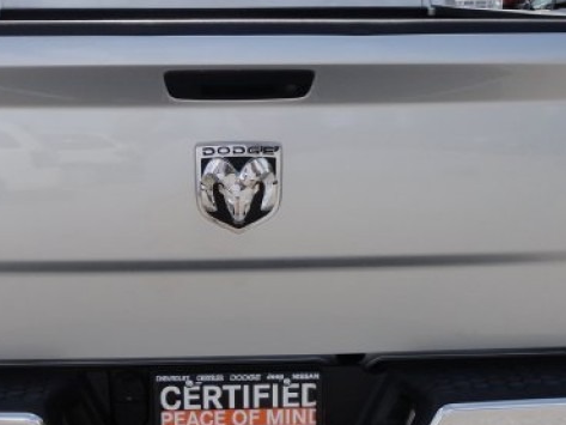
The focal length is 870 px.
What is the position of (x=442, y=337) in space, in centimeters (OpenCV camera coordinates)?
(38, 30, 213)

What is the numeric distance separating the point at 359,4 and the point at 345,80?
2004 mm

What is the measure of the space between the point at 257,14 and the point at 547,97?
202 cm

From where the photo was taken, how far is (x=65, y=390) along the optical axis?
2065 millimetres

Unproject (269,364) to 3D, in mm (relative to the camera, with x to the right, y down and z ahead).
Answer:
(-34, 377, 2159)

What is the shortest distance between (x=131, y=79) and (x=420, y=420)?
1.04 metres

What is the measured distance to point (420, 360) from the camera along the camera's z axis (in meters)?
2.19

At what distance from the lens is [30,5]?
3700 millimetres

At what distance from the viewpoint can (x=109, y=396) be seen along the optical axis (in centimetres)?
217

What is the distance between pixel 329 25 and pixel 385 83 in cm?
18

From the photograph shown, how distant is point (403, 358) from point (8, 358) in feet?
3.17

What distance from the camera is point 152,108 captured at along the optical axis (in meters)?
1.90

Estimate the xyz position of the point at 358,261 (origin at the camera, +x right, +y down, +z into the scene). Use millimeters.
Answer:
(174, 114, 2034)

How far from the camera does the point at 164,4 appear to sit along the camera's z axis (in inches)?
147

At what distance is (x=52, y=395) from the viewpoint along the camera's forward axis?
79.1 inches

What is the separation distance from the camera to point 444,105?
77.5 inches

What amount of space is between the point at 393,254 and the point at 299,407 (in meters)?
0.46

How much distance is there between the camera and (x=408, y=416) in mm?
2160
